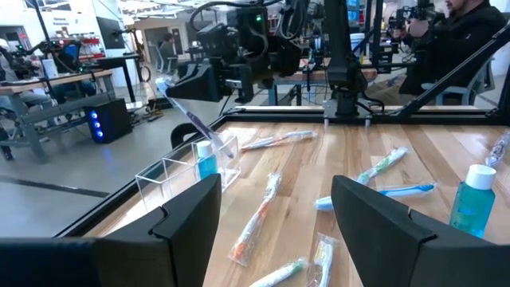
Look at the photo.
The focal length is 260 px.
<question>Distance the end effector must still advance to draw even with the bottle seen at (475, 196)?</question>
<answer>around 13.8 centimetres</answer>
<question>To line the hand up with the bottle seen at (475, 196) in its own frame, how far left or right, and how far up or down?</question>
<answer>21.8 centimetres right; 8.6 centimetres down</answer>
